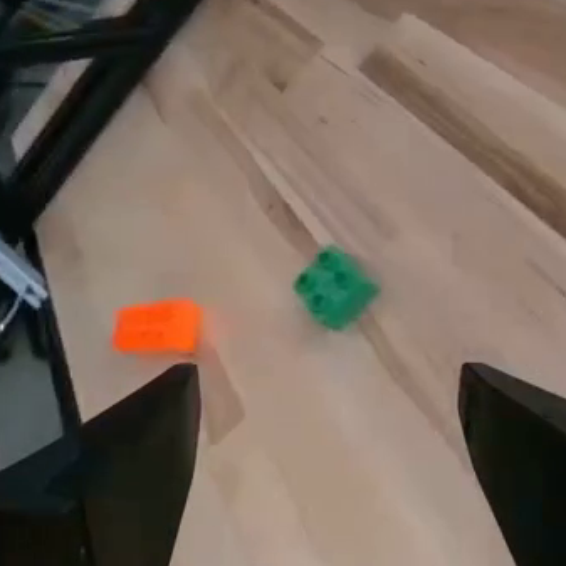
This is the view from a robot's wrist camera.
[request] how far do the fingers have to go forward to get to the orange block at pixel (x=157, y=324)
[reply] Roughly 23.5 cm
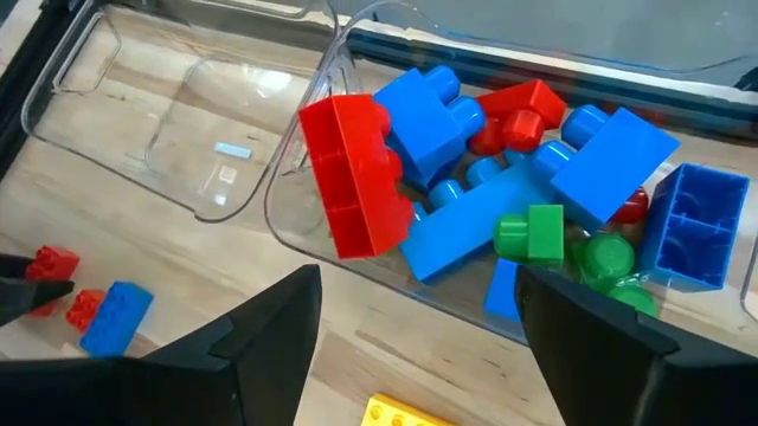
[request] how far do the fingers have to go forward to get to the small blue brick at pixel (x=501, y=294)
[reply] Roughly 9.4 cm
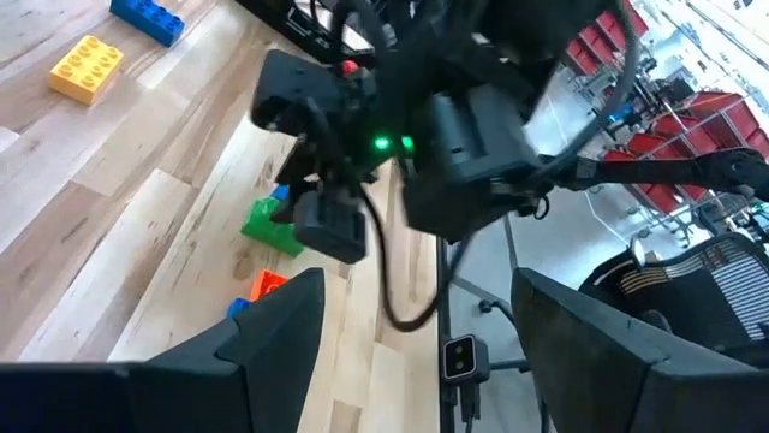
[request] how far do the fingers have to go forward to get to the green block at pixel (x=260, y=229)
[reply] Roughly 25.4 cm
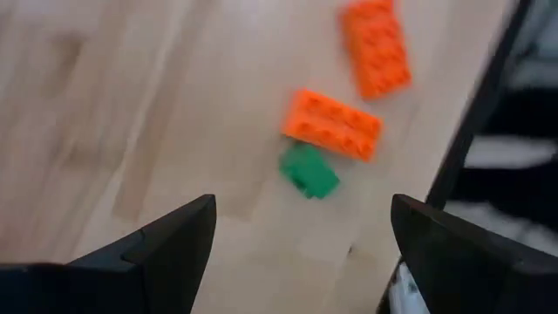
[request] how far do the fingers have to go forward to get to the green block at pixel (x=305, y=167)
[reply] Roughly 7.4 cm
